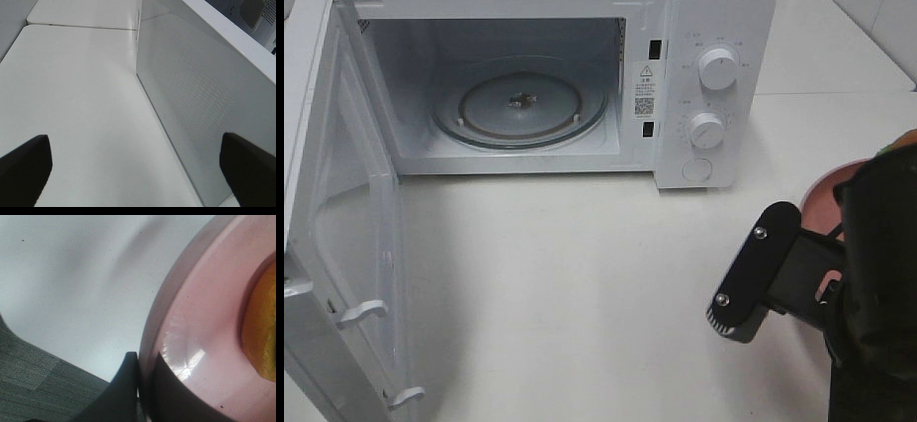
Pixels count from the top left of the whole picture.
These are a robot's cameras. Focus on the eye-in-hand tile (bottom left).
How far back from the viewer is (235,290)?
13.4 cm

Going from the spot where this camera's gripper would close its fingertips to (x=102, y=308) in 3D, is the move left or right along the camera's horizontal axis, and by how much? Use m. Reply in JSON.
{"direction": "left", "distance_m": 0.035}

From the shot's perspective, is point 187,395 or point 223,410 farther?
point 223,410

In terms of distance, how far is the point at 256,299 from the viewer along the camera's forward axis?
0.136 meters

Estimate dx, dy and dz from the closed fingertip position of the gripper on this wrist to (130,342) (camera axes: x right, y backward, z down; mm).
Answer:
(-9, -133, 6)

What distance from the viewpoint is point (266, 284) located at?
132 millimetres

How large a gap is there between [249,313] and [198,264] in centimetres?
7.8

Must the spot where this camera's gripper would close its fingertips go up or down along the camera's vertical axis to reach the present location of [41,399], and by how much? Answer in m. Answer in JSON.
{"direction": "down", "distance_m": 0.362}

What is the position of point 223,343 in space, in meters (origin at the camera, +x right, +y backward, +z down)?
(0.057, -0.145, 0.022)

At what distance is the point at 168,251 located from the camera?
230mm

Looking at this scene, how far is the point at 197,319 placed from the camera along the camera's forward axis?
0.419 feet

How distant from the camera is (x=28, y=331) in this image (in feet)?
0.609

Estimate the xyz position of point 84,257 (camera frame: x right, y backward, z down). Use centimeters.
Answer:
(-4.6, -18.5, -4.5)

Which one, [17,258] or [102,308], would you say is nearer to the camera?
[17,258]

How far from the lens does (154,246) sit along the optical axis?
21.9 centimetres

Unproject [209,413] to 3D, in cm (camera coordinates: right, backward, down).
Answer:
(2.2, -6.5, 3.1)

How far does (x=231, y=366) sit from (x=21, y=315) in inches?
6.53

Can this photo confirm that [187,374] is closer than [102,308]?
Yes

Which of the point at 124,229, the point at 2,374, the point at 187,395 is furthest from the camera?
the point at 2,374

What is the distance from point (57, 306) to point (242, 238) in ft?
0.495

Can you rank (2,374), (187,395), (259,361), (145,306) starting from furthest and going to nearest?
1. (2,374)
2. (145,306)
3. (259,361)
4. (187,395)

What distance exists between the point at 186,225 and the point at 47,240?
0.461 ft

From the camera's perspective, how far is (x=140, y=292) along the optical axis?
0.760 feet

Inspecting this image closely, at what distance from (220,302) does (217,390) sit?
0.063 m

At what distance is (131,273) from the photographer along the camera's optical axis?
0.217 m

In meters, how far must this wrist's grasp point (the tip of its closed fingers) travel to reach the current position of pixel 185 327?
0.035

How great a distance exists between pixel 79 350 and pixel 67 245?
10.5 centimetres
